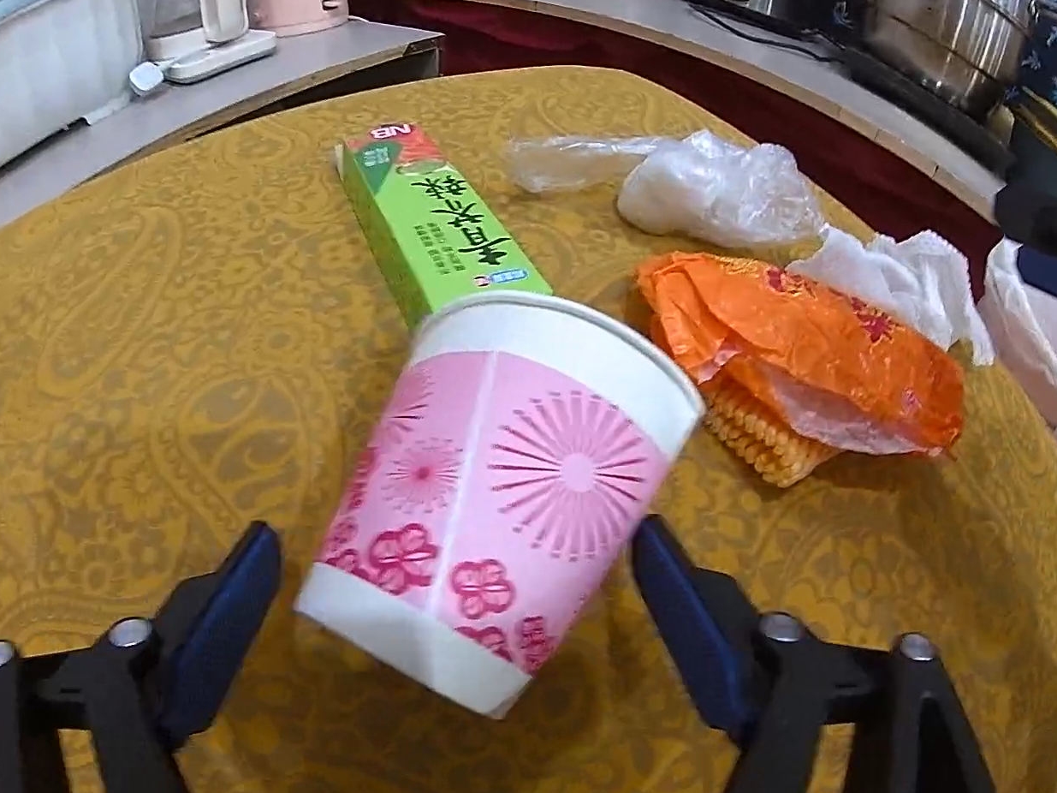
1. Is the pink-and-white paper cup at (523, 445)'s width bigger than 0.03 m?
Yes.
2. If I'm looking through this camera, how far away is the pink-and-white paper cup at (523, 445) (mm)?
101 mm.
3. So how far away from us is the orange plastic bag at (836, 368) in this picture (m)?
0.130 m.
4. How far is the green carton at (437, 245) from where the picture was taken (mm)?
175 mm.
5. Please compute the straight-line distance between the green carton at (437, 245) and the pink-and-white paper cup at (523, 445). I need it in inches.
3.8 in.
